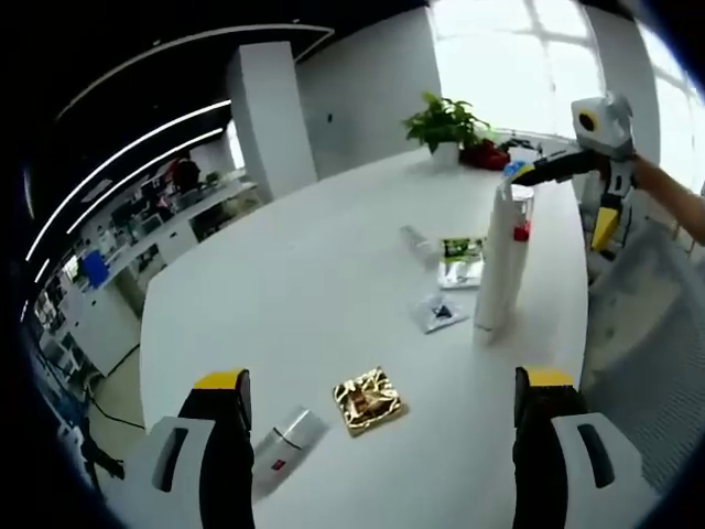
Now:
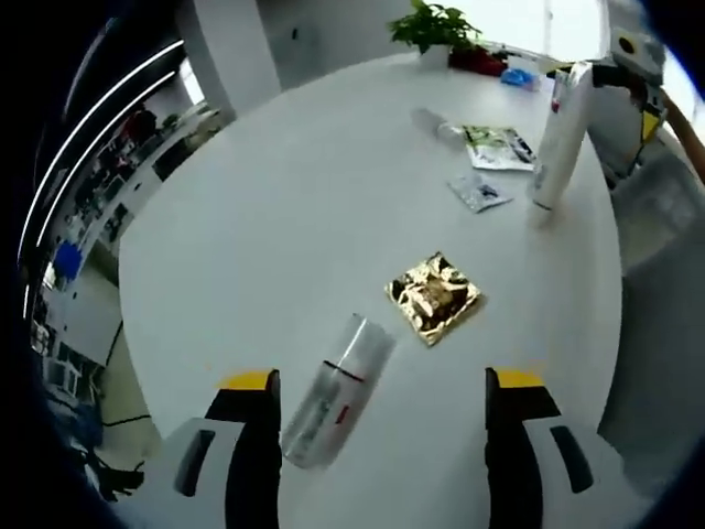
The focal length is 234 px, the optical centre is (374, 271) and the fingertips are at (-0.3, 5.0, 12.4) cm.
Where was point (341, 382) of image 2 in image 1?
[283, 446]
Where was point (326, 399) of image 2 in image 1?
[271, 453]
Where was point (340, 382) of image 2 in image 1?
[283, 446]
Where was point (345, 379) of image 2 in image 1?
[286, 444]
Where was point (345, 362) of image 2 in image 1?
[288, 433]
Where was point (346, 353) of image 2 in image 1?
[290, 428]
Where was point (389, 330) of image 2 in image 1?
[325, 419]
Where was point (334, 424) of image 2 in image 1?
[273, 470]
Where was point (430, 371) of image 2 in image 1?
[350, 455]
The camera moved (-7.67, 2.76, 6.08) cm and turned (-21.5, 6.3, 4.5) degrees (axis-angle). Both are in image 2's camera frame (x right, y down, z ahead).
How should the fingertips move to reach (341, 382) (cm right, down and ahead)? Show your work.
Same point in image 1: (283, 446)
Lens distortion: too large to triangulate
Depth: about 14.1 cm
Right of the camera: about -2.2 cm
Down from the camera: about 7.3 cm
Offset = (right, down, depth) - fingertips = (-2.2, 7.3, 14.1) - (-0.3, 5.0, 12.4) = (-1.9, 2.3, 1.7) cm
Between the fingers? no
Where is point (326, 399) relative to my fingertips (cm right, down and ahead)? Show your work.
Same point in image 1: (271, 453)
Lens distortion: too large to triangulate
Depth: about 13.6 cm
Right of the camera: about -3.2 cm
Down from the camera: about 8.5 cm
Offset = (right, down, depth) - fingertips = (-3.2, 8.5, 13.6) - (-0.3, 5.0, 12.4) = (-2.9, 3.5, 1.2) cm
Between the fingers? no
